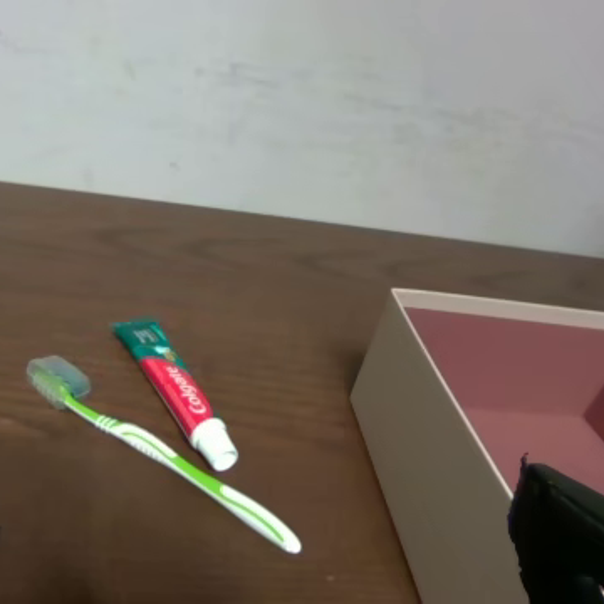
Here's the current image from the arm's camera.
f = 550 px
On which side should I place a label so it sits over the toothpaste, left or right?
a: left
b: right
Answer:
a: left
Which way should the camera turn, right or left, for the toothpaste to leave the frame before whatever is at the centre of the current view does?
a: left
b: right
Answer:
b: right
